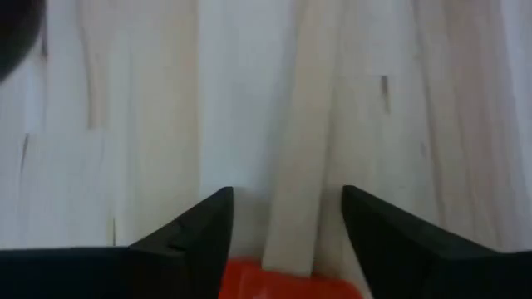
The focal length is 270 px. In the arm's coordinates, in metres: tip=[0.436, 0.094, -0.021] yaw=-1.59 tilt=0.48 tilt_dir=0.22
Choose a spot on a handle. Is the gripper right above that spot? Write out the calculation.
Handle: at (296, 207)
Spot straight below the gripper: (292, 199)
Error right in the image ≈ 0.002 m
Error up in the image ≈ -0.003 m
Image right, in the arm's axes = (cos(yaw), sin(yaw)) = (cos(-1.59), sin(-1.59)) = (-0.019, -1.000)
Image up, in the arm's axes = (-sin(yaw), cos(yaw)) = (1.000, -0.019)
Move = error right × image right + error up × image up = 0.002 × (-0.019, -1.000) + (-0.003) × (1.000, -0.019) = (-0.003, -0.002) m
Target = tip + move = (0.436, 0.094) + (-0.003, -0.002) = (0.433, 0.092) m
Distance to move = √((-0.003)² + (-0.002)²) = 0.004 m
Lined up (within 0.02 m)? 0.004 < 0.02, so yes
